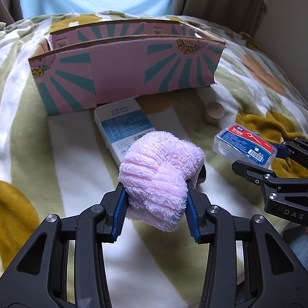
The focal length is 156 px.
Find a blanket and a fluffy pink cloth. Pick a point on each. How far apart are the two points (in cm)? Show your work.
Blanket: pixel (74, 163), depth ~ 18.5 cm
Fluffy pink cloth: pixel (159, 173), depth ~ 10.5 cm
Difference across the image ~ 11.0 cm
Depth difference = 18.5 - 10.5 = 8.0 cm
Distance = sqrt(difference across the image**2 + depth difference**2) = sqrt(11.0**2 + 8.0**2) = 13.6 cm
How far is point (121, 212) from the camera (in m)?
0.09
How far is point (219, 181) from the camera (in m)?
0.21
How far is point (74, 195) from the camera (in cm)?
16.3
